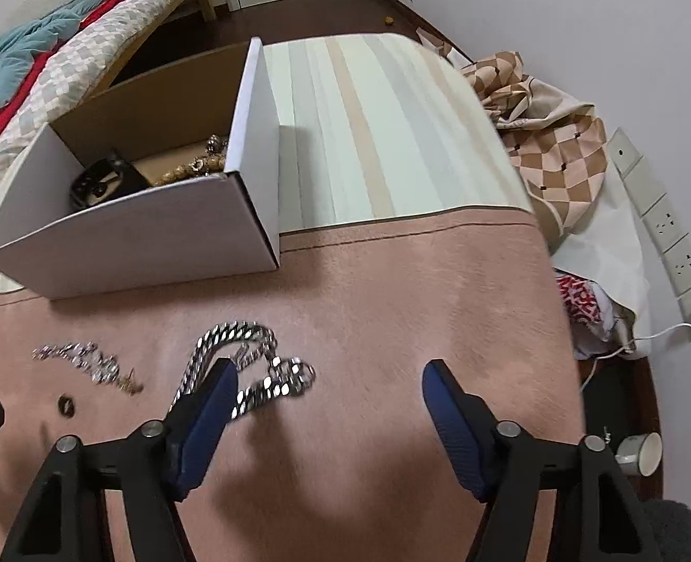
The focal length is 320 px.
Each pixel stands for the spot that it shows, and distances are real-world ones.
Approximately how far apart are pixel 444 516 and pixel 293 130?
0.771 feet

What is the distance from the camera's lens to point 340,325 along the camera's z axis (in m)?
0.143

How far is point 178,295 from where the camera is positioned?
0.151 m

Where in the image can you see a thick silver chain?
[291, 378]

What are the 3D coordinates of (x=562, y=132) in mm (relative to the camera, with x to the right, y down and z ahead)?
(424, -284, 469)

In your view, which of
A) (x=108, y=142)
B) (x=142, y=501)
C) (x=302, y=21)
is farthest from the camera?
(x=302, y=21)

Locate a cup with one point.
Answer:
[640, 453]

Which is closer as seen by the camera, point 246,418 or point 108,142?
point 246,418

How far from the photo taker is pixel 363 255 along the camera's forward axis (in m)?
0.157

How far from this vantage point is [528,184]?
1.532 feet

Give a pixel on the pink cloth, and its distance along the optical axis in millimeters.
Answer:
(384, 302), 147 millimeters

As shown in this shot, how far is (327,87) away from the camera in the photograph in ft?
0.722

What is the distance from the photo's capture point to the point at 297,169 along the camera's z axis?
0.183 m

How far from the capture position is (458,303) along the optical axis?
14.5cm

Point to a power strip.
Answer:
(666,234)

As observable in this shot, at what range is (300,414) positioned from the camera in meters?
0.127

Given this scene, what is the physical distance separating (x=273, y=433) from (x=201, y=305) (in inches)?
2.82

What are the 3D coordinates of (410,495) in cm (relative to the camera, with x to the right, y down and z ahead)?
(2.8, 8.9, 11.0)

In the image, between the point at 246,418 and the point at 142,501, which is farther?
the point at 246,418

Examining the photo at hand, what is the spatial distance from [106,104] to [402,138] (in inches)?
7.98

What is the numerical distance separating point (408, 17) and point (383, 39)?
4.757 ft
